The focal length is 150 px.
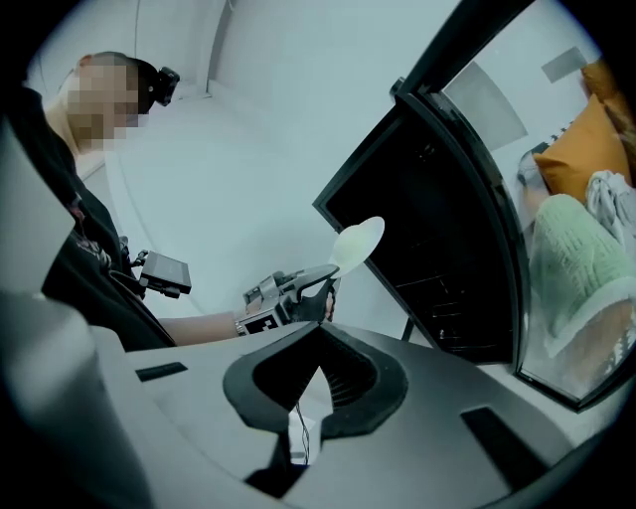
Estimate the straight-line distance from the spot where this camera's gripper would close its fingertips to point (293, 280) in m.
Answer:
0.15

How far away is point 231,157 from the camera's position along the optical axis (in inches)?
29.09

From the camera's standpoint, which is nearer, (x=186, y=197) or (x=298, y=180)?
(x=186, y=197)

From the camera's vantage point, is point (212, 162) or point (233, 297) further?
point (212, 162)

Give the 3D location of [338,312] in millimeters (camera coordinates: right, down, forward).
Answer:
(97, 322, 750)

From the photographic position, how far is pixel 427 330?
0.47 meters

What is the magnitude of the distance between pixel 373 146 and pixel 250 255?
2.039 feet

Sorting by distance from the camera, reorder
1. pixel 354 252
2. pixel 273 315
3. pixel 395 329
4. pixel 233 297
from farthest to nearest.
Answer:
1. pixel 395 329
2. pixel 233 297
3. pixel 354 252
4. pixel 273 315

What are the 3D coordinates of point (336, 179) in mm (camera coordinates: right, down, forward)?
(41, -179, 350)

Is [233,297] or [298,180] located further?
[298,180]

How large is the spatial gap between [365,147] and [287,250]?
569mm

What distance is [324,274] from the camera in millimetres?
260

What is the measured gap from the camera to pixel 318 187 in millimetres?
904

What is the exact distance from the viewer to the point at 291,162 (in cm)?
88.7

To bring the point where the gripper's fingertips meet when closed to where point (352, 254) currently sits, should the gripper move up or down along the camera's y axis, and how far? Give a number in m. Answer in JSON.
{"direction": "up", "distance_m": 0.048}

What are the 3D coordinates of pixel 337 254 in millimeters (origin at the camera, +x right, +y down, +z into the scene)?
(33, 5, 282)

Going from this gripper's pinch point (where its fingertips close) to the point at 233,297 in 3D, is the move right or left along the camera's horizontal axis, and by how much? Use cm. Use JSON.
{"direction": "left", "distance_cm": 36.0}

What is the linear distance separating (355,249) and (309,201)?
0.67 metres

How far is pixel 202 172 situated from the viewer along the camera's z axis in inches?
25.36

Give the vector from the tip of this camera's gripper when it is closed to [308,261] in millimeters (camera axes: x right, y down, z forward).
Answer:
(-51, 1, 652)

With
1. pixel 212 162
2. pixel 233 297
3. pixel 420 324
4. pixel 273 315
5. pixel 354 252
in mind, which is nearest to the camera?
pixel 273 315

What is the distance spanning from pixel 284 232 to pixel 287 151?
0.59m

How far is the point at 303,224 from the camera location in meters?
0.80

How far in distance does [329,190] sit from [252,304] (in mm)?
324

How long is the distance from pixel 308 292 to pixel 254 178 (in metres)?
0.69

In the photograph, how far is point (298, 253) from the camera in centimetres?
75.0

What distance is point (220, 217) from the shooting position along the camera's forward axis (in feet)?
2.08
